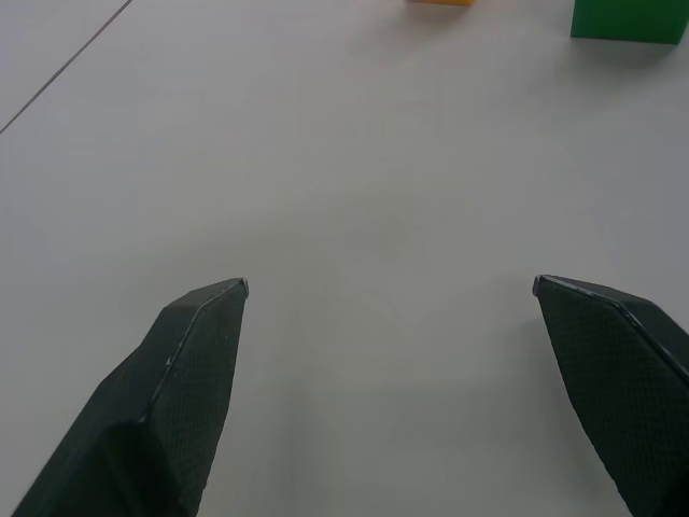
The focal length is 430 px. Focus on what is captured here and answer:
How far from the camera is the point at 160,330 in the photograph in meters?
0.068

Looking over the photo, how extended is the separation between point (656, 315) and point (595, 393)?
18 mm

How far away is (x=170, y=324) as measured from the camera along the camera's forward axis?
2.69 inches

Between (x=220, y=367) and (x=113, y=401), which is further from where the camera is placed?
(x=220, y=367)

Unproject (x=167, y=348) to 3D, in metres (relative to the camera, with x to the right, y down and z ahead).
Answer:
(-0.027, 0.013, 0.064)

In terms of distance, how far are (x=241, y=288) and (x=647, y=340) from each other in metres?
0.075

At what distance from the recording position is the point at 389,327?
0.345ft

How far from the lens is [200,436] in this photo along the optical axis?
6.9 centimetres

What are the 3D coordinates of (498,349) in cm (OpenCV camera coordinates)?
(3.5, 2.0, 9.5)

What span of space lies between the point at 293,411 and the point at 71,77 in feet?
0.787

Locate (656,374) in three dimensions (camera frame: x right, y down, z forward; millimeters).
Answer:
(47, 17, 63)

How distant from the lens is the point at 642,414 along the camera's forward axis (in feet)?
0.215

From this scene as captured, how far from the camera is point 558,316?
89 mm

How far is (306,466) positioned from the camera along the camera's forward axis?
0.291ft

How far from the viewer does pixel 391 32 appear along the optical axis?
0.176m

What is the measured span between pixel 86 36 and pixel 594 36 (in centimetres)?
26.0

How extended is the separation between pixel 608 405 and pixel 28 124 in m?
0.281

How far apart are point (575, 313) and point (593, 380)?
13 mm

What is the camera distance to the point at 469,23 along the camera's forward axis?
16.4 centimetres

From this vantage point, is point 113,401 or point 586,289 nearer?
point 113,401
